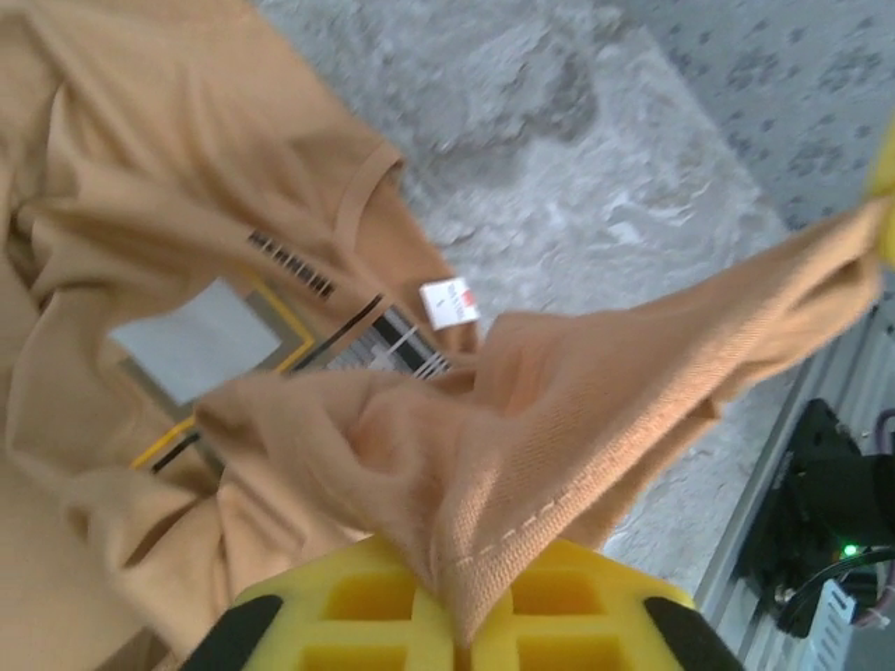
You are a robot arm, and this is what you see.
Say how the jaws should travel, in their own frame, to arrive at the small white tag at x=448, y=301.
left: 0.007 m; down: 0.044 m; forward: 0.218 m
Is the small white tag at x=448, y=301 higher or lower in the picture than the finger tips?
higher
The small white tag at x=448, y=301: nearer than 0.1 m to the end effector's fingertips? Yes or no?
no
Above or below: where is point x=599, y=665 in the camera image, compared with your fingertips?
below
